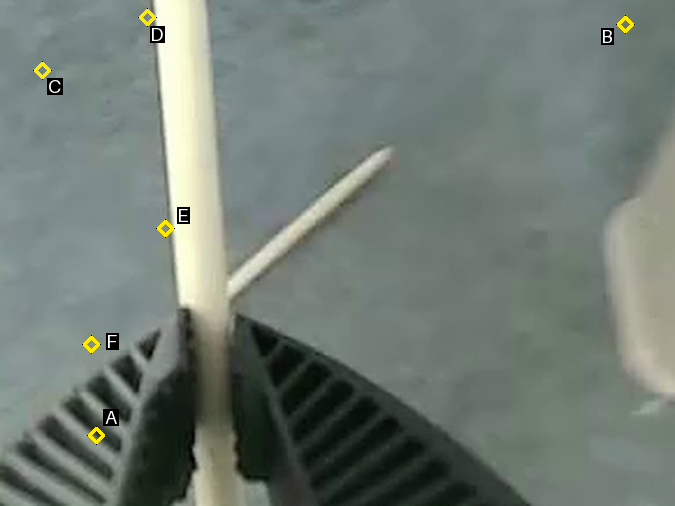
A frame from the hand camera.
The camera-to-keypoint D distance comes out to 15.6 in.
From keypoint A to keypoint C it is 12.1 in.
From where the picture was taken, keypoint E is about 14.5 in away.
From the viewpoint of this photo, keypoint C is 15.3 in away.
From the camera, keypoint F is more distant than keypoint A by 9.8 in.
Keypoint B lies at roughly 15.4 in from the camera.
